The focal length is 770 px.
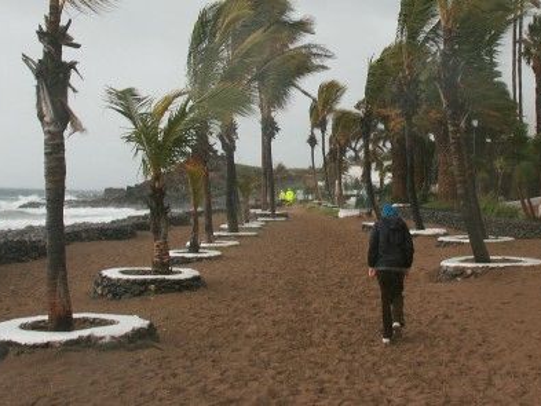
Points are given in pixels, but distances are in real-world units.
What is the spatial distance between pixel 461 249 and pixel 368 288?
5.27 metres

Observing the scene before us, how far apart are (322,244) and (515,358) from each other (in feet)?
45.2

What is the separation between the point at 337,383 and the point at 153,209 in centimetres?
622

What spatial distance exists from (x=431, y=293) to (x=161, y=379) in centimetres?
533

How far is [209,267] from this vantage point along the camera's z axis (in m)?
14.9

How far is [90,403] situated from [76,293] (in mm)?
6622

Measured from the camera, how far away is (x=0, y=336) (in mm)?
7133

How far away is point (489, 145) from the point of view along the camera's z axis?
3840 centimetres

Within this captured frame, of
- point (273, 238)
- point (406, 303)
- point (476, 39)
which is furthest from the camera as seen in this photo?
point (273, 238)

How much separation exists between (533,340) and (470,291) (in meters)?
3.28

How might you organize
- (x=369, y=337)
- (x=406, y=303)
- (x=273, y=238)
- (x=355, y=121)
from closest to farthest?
(x=369, y=337) < (x=406, y=303) < (x=273, y=238) < (x=355, y=121)

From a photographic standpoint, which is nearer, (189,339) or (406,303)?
(189,339)

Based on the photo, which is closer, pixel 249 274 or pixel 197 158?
pixel 249 274

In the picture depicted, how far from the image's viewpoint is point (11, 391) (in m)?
6.09

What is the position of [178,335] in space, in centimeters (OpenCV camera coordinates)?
(-99, 143, 834)

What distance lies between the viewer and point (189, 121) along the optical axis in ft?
35.1

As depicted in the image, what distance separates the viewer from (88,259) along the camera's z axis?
18.2 metres

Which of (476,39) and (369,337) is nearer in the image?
(369,337)

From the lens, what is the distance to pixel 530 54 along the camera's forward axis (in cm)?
2730

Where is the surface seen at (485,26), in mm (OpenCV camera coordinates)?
(3717, -3050, 13196)

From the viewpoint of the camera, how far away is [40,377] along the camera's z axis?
637 centimetres

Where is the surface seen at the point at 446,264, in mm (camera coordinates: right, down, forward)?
(2748, 966, 11907)

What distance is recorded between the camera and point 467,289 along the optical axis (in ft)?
34.9
